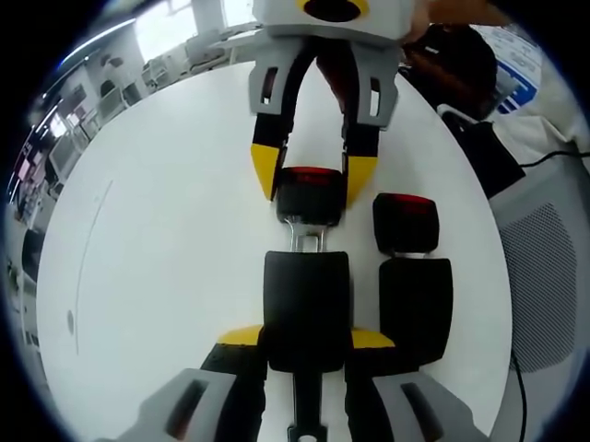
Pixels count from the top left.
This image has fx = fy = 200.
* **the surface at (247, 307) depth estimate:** 13cm.
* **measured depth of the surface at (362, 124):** 11cm.
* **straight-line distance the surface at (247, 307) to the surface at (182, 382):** 8cm.
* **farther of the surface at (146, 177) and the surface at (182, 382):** The surface at (146, 177).
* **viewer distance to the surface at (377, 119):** 11cm.
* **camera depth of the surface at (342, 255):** 11cm.
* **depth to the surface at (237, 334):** 9cm.
